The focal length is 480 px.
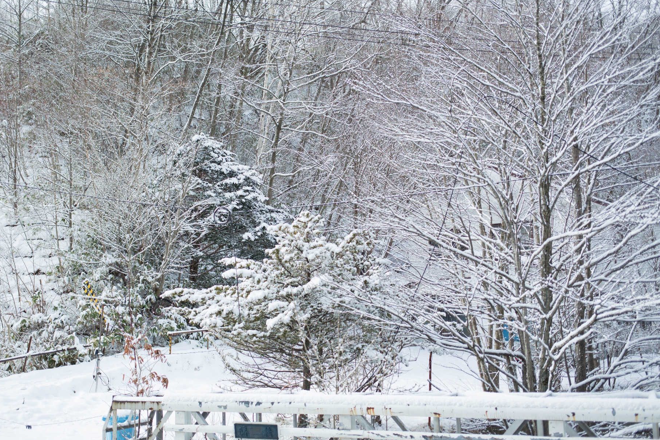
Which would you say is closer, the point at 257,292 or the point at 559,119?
the point at 559,119

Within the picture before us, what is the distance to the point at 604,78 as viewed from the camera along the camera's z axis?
20.0 feet

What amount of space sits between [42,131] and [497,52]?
1903 cm

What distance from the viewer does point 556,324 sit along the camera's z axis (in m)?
7.67

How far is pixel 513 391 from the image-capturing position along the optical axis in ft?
25.7

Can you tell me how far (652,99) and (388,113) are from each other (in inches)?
168

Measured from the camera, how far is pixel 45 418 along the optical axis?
8.72m

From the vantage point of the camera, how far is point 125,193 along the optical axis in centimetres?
1495

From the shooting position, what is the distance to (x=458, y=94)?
7.40 meters

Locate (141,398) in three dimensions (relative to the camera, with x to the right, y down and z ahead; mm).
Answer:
(-2129, 2013, 5322)

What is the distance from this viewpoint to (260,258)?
17.1 meters

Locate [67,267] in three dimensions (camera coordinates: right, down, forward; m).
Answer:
(-8.41, 1.51, 15.15)

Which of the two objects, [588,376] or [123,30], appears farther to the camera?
[123,30]

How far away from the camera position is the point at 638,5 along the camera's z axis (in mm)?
6463

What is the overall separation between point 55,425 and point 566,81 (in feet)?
32.5

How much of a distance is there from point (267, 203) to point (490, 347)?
11.3 metres

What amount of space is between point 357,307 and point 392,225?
171cm

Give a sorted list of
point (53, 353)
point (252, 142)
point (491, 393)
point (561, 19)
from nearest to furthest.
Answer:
1. point (491, 393)
2. point (561, 19)
3. point (53, 353)
4. point (252, 142)

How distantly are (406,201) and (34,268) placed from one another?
13.7 m

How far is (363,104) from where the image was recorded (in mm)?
15002

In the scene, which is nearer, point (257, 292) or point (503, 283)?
point (503, 283)

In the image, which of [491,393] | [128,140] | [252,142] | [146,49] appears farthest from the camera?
[252,142]

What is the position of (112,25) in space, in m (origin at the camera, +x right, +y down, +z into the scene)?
(-10.62, -9.47, 23.31)
